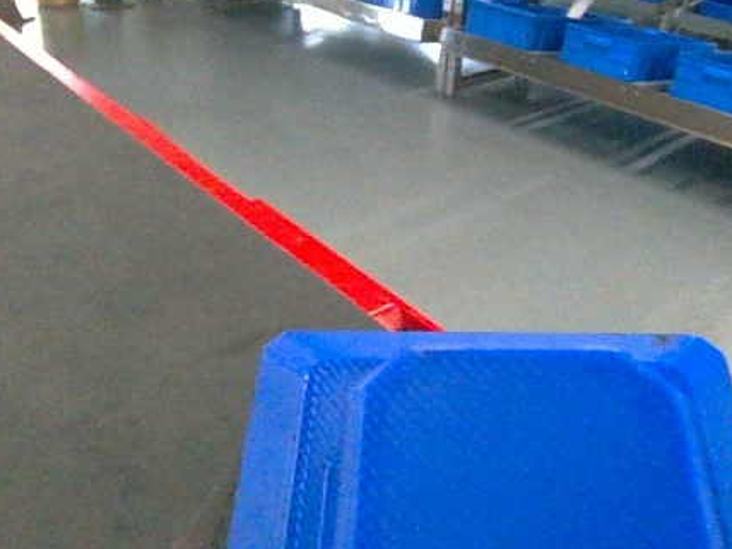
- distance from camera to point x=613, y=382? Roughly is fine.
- About 7 cm
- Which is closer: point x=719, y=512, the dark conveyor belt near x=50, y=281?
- Point x=719, y=512
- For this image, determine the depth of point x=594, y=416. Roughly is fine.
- About 7 cm
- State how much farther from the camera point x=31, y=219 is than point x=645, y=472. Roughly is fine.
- About 60 cm
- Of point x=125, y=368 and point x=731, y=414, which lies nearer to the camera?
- Point x=731, y=414
